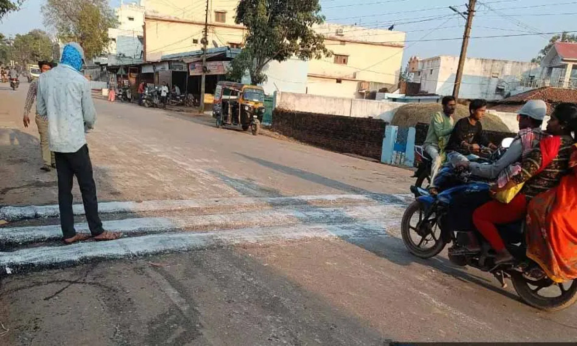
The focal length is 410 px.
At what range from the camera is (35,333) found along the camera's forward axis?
8.85 ft

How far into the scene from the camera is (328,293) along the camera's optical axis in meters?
3.58

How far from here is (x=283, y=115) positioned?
2023 centimetres

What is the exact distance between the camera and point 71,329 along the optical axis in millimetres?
2766

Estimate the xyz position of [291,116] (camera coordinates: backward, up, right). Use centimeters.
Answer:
(-1961, 274, 15)

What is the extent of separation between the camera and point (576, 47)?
37.7 metres

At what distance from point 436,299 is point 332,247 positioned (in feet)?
4.57

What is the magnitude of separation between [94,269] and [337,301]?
2.19m

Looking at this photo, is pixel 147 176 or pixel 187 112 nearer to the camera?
pixel 147 176

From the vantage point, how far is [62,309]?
301 centimetres

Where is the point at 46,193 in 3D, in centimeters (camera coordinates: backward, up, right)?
(-602, -30, -356)

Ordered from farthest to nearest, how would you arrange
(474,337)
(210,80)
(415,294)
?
(210,80)
(415,294)
(474,337)

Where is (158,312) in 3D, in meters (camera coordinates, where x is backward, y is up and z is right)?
(-3.04, -1.04, -0.96)

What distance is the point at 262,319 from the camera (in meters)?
3.05

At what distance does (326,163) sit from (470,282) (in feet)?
25.3

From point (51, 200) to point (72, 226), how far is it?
5.98 feet

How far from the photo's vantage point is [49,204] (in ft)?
17.9

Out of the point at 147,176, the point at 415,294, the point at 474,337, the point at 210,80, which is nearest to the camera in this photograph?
the point at 474,337

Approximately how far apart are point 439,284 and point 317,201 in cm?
311

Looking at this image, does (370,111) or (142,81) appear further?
(142,81)

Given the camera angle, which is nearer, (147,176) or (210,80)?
(147,176)

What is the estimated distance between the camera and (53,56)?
73.8 metres

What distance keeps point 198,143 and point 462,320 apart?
1063 centimetres
